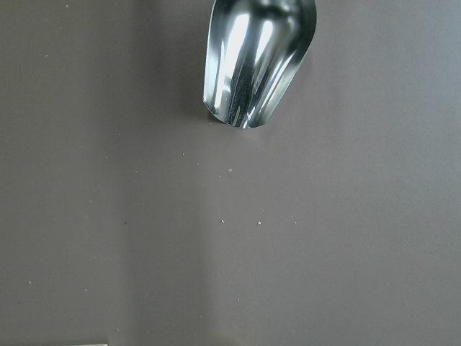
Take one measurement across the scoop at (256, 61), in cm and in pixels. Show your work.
True size: about 8.8 cm
Edges: (206, 58), (298, 65)
Apparent size = sqrt((298 - 206)^2 + (65 - 58)^2) = 92 px
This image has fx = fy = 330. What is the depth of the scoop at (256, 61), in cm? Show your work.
Depth = focal length * true size / apparent size = 330 * 8.8 / 92 = 31.6 cm
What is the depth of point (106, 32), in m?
0.351
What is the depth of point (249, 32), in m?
0.318
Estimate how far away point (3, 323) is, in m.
0.380
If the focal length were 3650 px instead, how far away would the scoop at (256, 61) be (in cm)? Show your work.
Depth = focal length * true size / apparent size = 3650 * 8.8 / 92 = 349.1 cm
